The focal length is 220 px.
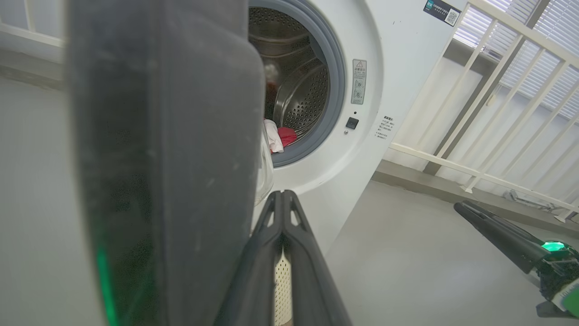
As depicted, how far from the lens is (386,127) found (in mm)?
426

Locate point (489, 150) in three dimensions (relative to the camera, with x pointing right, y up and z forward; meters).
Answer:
(1.267, 0.156, 1.359)

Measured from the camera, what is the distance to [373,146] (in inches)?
17.56

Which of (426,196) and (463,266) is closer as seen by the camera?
(463,266)

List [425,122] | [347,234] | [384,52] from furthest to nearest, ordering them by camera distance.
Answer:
[425,122]
[347,234]
[384,52]

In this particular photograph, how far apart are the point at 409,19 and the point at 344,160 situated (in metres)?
0.27

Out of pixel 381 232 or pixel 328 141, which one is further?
pixel 381 232

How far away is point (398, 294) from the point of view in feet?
2.38

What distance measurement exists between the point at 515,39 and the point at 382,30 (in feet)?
4.38

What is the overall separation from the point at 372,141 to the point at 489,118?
1330 mm

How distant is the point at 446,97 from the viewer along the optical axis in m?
1.22

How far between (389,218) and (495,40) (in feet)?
3.60

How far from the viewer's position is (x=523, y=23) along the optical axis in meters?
1.04

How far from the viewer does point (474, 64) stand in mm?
1153

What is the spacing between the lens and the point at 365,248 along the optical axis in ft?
2.82

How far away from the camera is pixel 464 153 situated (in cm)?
137.6

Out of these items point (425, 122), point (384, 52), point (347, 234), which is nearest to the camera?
point (384, 52)

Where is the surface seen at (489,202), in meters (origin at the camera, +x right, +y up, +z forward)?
(1.273, -0.176, 1.366)

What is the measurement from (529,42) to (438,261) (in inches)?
48.86

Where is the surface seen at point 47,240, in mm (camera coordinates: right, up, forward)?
(-530, -144, 452)

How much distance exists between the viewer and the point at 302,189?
1.671 ft

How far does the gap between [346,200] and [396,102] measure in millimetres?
229

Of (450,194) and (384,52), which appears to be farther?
(450,194)
